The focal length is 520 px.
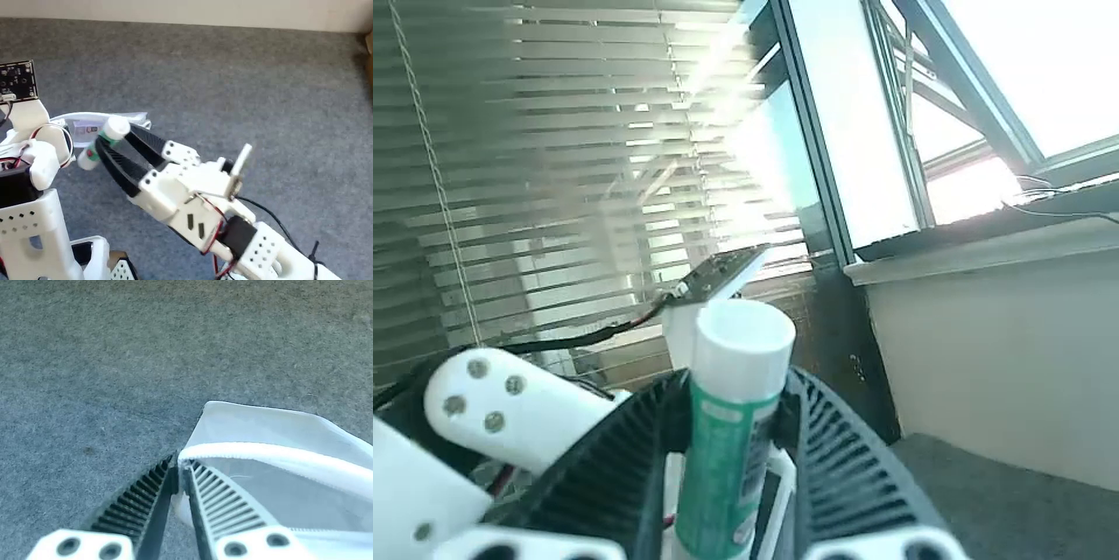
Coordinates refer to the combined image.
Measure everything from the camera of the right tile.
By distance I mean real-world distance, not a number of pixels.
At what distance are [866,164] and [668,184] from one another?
0.306 metres

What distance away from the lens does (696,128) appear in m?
0.741

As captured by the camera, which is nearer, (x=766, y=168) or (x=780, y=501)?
(x=780, y=501)

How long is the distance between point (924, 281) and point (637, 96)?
1.474ft

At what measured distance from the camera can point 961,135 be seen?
3.769ft

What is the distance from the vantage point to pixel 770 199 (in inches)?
30.60

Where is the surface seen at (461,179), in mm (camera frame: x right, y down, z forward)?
(-340, -116, 602)

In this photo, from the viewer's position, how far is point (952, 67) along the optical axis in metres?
0.887

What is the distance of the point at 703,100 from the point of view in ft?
2.463

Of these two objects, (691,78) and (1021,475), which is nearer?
(1021,475)

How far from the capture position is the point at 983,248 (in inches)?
20.83

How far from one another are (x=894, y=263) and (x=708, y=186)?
0.276 m

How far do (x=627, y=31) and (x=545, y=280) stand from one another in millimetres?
356

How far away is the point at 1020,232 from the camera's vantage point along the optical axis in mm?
483

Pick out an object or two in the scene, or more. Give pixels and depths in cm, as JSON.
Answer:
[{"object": "glue stick", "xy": [729, 449], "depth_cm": 11.6}]

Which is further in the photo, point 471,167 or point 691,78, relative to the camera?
point 691,78

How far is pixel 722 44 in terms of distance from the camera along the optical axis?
773 millimetres

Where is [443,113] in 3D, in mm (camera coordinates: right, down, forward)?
(-360, -190, 602)
